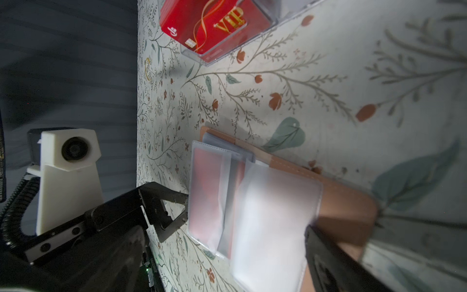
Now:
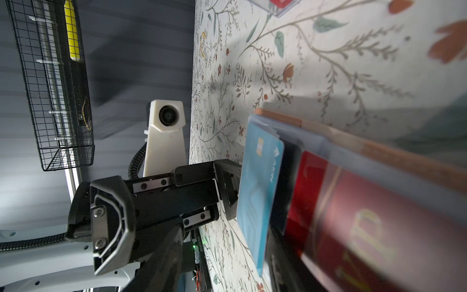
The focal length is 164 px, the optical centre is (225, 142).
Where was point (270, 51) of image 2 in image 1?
[203, 88]
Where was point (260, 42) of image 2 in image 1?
[196, 80]
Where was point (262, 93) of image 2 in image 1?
[200, 117]
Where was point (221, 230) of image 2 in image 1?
[174, 240]
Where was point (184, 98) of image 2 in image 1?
[128, 117]
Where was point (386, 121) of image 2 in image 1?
[260, 136]
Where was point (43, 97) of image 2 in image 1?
out of view
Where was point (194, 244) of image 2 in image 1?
[147, 268]
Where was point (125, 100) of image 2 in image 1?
[54, 121]
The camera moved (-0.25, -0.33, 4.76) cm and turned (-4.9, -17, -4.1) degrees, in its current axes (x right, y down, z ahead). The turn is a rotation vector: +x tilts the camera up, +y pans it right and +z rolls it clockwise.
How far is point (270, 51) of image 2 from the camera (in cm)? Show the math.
Same point in image 1: (203, 88)
Lens distortion: small, but non-square pixels can throw off triangulation
Depth ≈ 14.4 cm
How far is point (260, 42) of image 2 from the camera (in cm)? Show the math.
Same point in image 1: (196, 80)
Lens distortion: small, but non-square pixels can throw off triangulation
Depth ≈ 15.8 cm
